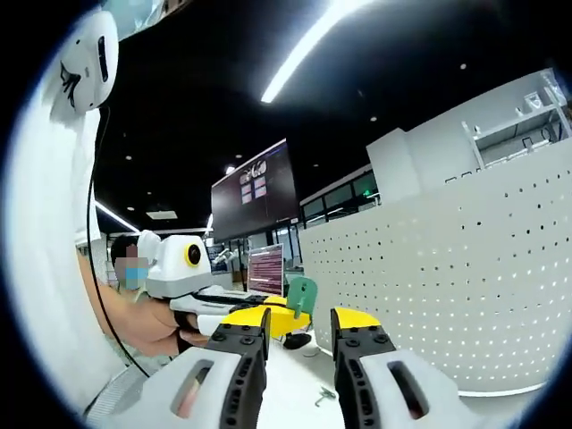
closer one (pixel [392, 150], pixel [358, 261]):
pixel [358, 261]
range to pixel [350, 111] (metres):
2.17
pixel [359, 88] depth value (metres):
1.78
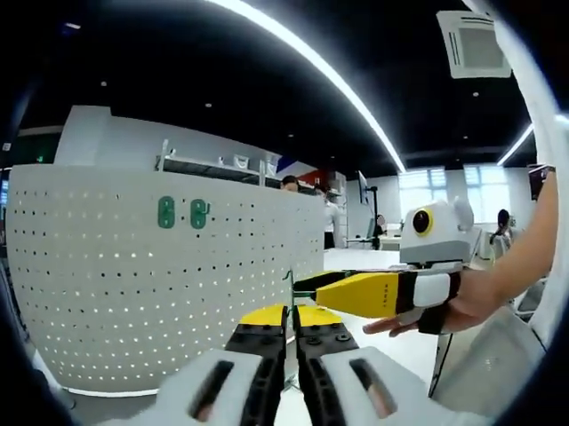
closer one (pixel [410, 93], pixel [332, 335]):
pixel [332, 335]
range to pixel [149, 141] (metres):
2.03
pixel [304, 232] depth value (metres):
0.45
